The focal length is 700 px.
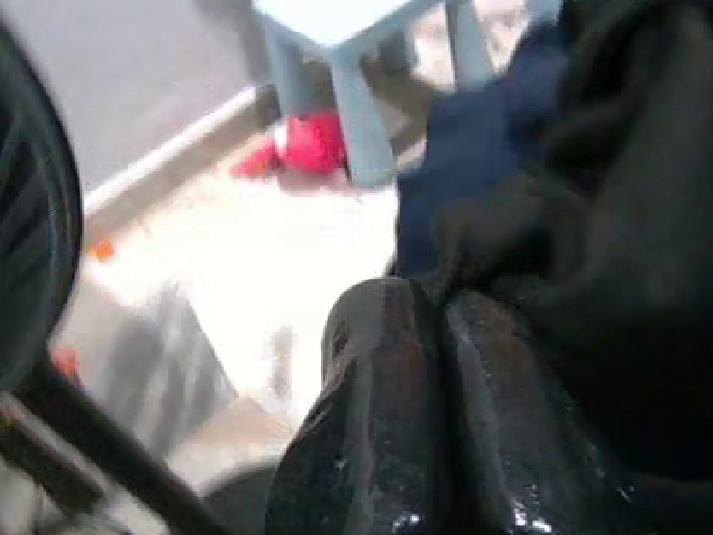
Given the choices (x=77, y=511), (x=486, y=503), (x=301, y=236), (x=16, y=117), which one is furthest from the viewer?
(x=301, y=236)

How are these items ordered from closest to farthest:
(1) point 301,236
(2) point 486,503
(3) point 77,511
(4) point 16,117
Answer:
1. (2) point 486,503
2. (4) point 16,117
3. (3) point 77,511
4. (1) point 301,236

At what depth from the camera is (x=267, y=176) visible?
135.3 cm

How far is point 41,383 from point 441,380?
18.77 inches

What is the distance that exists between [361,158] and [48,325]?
0.952 metres

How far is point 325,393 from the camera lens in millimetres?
76

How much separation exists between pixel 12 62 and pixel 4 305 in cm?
10.3

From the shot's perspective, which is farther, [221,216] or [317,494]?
[221,216]

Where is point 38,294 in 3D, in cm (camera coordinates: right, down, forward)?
(-13.9, 1.2, 30.7)

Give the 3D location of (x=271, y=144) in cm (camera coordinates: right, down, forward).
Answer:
(-16.4, -23.6, 133.5)

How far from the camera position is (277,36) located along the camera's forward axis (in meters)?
1.230

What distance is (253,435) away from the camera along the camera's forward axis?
97.4 centimetres

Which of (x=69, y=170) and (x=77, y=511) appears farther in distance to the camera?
(x=77, y=511)

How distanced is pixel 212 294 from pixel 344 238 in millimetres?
242

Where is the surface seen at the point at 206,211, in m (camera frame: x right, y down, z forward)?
(-0.284, -0.107, 1.320)

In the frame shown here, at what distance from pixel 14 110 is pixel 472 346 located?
257 millimetres

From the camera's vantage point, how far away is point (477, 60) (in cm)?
123.1

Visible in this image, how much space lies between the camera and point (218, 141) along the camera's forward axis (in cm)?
137.1

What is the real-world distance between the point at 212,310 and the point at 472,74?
2.027ft

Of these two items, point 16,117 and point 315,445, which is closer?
point 315,445

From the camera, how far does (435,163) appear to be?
1.108 ft

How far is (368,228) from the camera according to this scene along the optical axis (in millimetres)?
1203

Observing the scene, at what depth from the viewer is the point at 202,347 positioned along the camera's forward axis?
110.0cm
